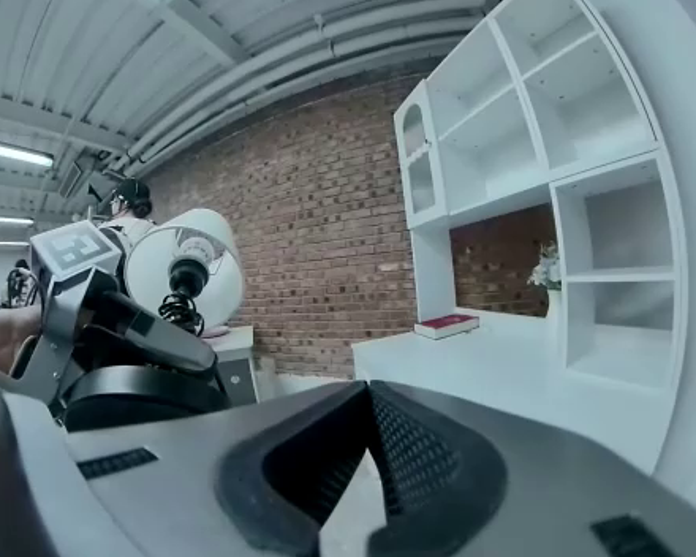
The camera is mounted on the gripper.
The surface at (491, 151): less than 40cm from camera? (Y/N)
N
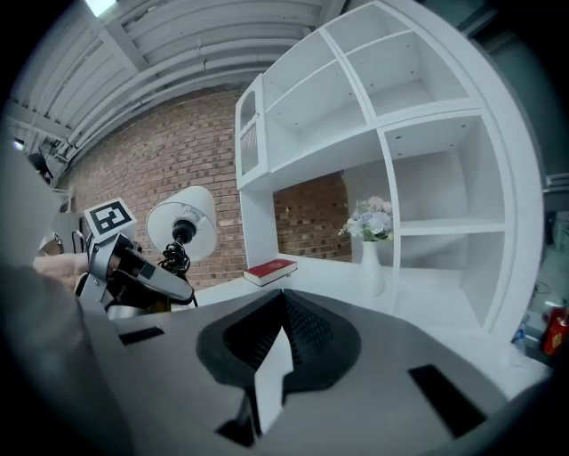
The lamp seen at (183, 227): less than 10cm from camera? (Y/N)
N
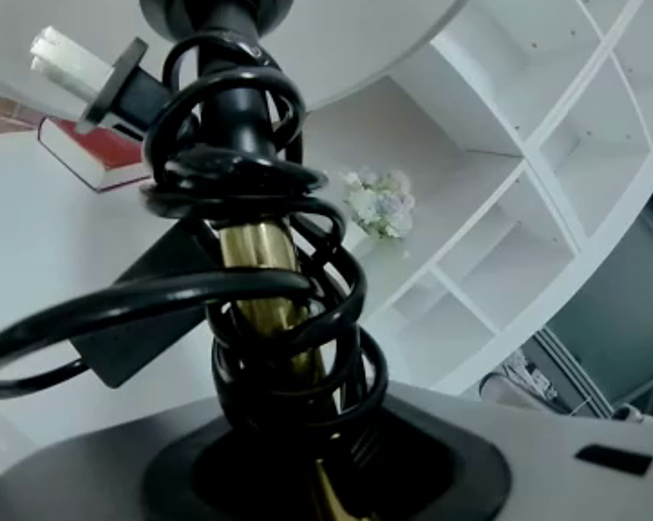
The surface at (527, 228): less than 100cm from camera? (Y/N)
Y
